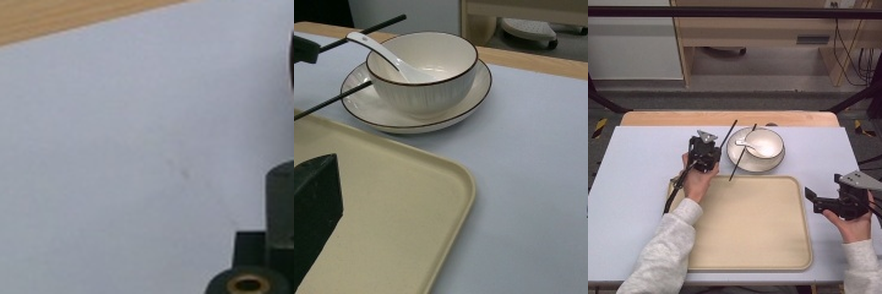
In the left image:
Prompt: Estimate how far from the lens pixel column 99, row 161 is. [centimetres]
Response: The camera is 20.3 centimetres from pixel column 99, row 161.

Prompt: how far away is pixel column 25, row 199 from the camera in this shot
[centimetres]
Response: 19.8 centimetres.

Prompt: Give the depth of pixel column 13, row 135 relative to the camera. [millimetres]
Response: The camera is 218 millimetres from pixel column 13, row 135.

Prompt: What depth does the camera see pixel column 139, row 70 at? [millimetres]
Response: I'd say 231 millimetres.

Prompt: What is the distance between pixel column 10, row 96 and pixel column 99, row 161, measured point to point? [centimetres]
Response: I get 5.4 centimetres.

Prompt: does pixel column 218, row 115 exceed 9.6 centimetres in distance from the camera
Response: yes

